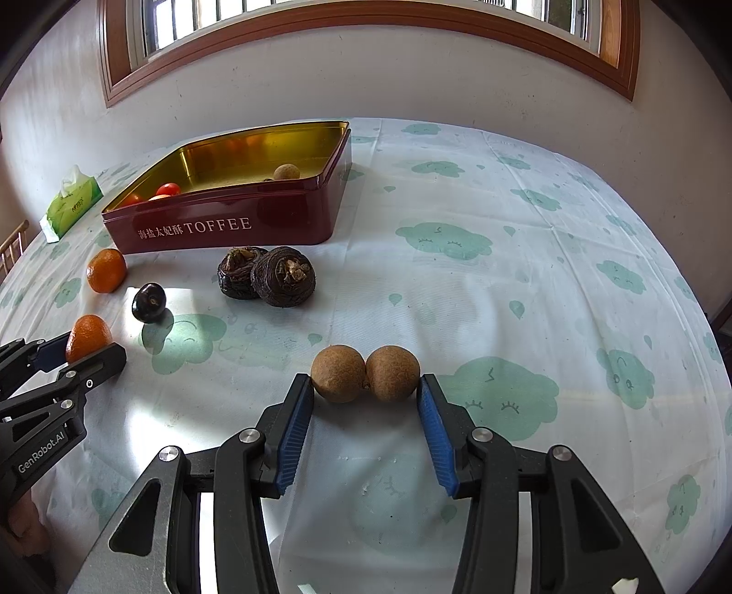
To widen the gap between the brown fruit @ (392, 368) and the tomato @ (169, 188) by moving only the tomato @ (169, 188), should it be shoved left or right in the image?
left
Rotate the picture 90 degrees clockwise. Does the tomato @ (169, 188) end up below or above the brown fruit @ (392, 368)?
above
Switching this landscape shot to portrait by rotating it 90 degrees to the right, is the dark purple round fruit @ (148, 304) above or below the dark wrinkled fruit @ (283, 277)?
above
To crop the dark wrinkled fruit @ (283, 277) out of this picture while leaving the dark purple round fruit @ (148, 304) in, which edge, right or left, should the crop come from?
right
